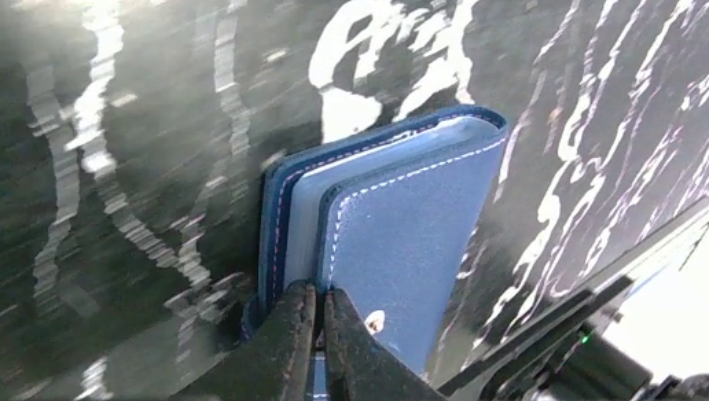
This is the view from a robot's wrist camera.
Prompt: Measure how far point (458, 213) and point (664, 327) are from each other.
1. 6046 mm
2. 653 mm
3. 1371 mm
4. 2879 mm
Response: 2.

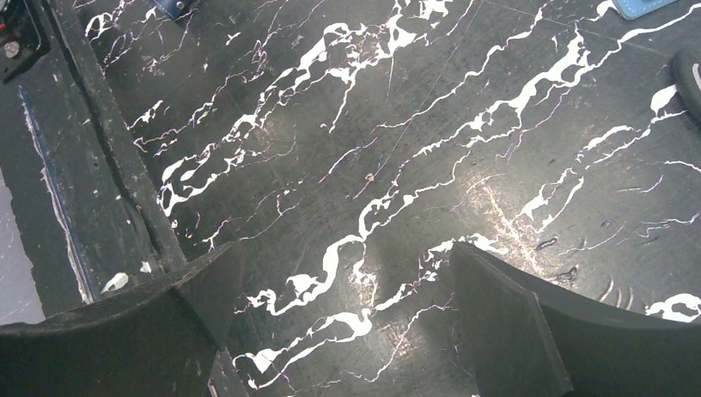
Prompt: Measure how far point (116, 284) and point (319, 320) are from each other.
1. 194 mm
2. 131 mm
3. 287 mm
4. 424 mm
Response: 1.

